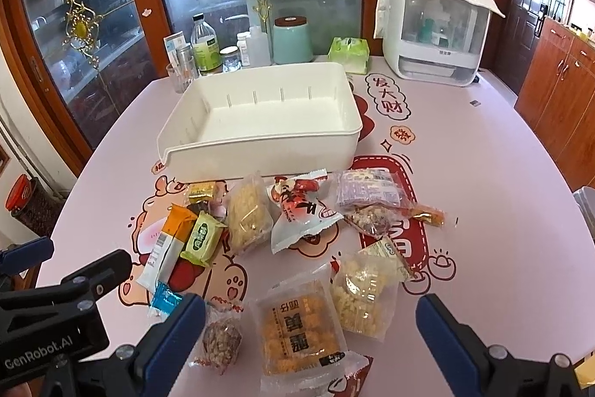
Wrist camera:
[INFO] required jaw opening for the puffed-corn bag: 7.0 centimeters.
